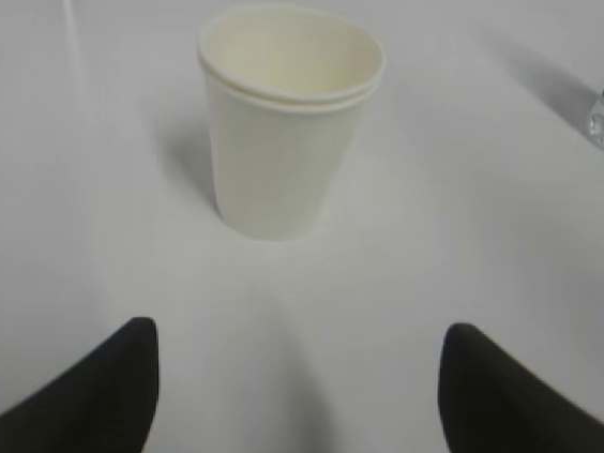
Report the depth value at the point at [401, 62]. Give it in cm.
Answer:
around 38 centimeters
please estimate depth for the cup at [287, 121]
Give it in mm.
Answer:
around 179 millimeters
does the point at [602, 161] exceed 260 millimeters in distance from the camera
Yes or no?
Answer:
yes
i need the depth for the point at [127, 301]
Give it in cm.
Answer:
around 21 centimeters
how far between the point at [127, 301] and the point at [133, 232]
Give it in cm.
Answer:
around 4 centimeters
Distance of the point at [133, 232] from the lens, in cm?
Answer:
around 23 centimeters
